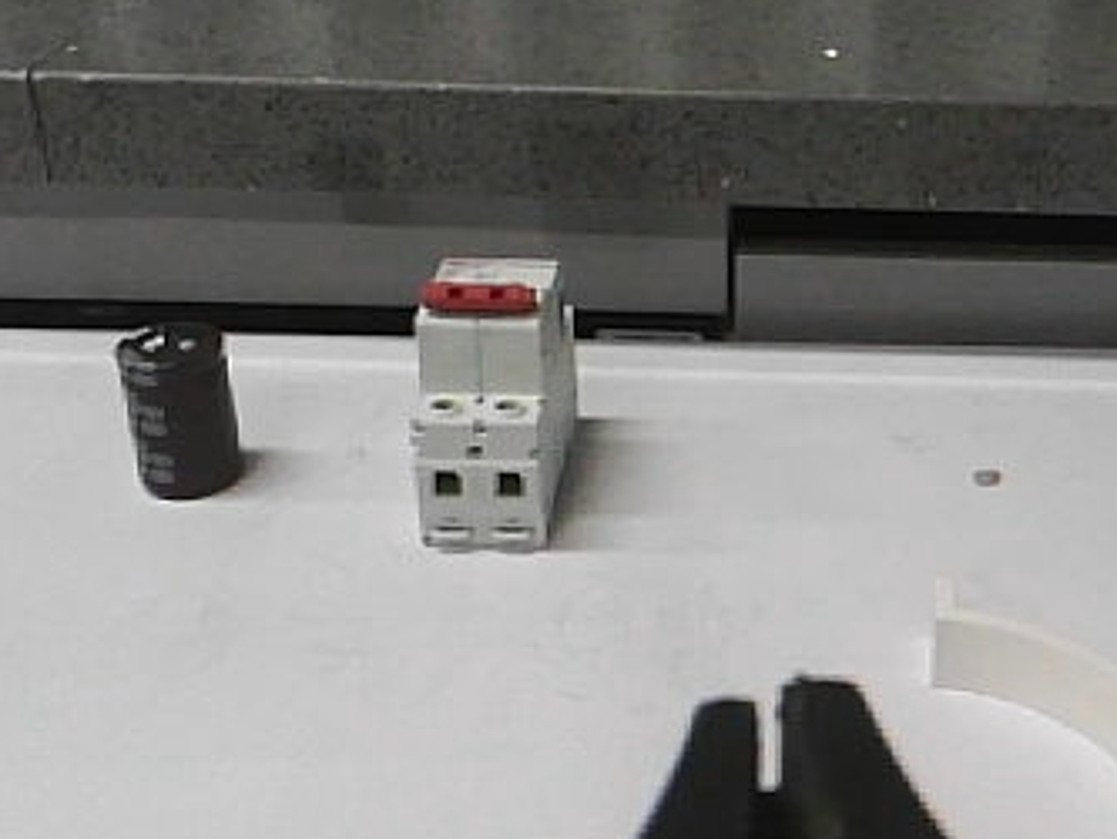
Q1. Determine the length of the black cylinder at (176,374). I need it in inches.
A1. 2.1 in.

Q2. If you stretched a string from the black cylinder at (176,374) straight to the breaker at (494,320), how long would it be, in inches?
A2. 3.9 in.

